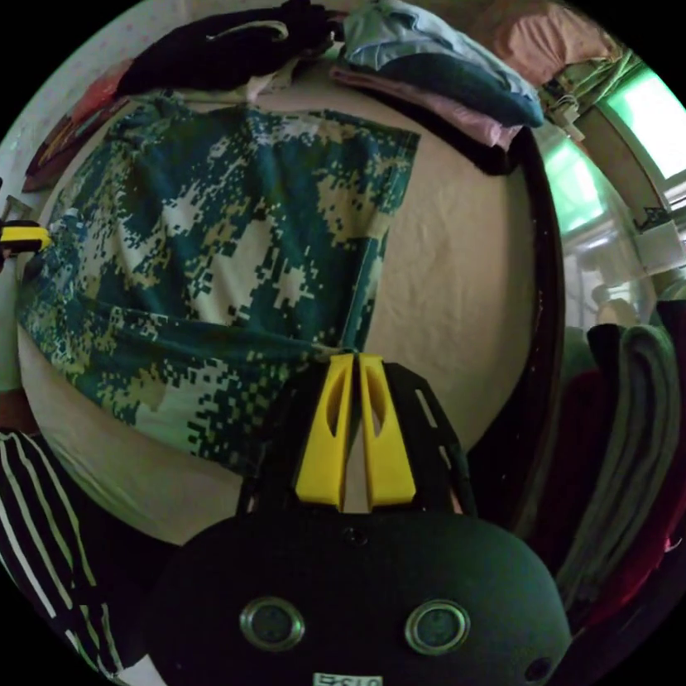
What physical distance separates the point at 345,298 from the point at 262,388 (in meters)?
0.104

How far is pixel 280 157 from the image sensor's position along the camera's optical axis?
0.209 meters

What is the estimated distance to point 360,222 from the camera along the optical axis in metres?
0.203

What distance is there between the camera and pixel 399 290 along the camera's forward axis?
8.19 inches

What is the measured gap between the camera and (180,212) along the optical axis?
198 millimetres

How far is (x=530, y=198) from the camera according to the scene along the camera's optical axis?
230 mm

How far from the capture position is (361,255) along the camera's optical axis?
199 mm

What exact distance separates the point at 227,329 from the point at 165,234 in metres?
0.141

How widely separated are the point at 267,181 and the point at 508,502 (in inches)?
16.96

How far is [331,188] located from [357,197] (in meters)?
0.030

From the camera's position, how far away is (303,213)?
0.205 meters

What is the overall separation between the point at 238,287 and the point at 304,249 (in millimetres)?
68

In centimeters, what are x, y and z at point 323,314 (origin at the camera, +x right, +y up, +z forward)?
(-1.6, 2.5, 19.7)

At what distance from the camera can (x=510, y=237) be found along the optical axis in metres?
0.223

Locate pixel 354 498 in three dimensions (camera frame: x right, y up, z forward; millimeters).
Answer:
(10, -151, 195)

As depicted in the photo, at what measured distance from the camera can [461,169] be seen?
0.737 feet

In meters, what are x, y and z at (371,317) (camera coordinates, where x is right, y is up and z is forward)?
(0.025, 0.023, 0.201)

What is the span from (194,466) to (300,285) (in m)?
0.204
